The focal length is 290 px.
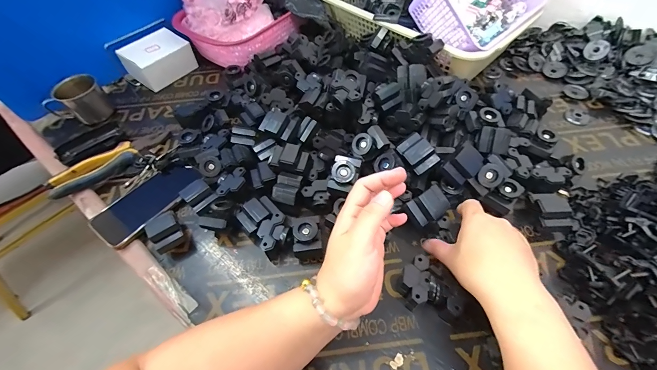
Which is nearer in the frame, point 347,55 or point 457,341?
point 457,341

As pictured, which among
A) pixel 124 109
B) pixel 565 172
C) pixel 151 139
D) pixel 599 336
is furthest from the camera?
pixel 124 109

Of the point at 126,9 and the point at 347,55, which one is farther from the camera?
the point at 126,9

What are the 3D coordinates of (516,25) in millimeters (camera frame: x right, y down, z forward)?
(330, -279, 512)

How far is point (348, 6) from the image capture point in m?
0.662

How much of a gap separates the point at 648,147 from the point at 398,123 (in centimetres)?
43.1

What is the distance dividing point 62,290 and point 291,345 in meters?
1.230

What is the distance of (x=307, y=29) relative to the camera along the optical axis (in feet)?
2.361

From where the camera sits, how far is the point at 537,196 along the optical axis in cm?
41.4

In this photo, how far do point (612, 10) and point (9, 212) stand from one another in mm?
1545

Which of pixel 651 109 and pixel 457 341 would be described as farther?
pixel 651 109

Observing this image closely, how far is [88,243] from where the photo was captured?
120.5cm

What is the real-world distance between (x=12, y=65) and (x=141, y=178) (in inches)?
16.13

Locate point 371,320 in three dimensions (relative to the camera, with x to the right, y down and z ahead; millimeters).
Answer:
(52, 167, 358)

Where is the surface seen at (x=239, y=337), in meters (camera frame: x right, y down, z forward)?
(-0.085, 0.146, 0.278)

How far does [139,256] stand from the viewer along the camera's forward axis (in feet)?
1.345

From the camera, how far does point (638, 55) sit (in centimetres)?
57.6

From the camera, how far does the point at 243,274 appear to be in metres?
0.398

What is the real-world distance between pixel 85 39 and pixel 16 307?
40.15 inches

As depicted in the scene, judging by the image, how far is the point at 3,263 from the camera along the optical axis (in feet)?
3.550

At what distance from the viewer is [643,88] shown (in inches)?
21.90

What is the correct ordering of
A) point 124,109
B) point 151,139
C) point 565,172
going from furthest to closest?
point 124,109
point 151,139
point 565,172

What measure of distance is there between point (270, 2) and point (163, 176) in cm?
46.9
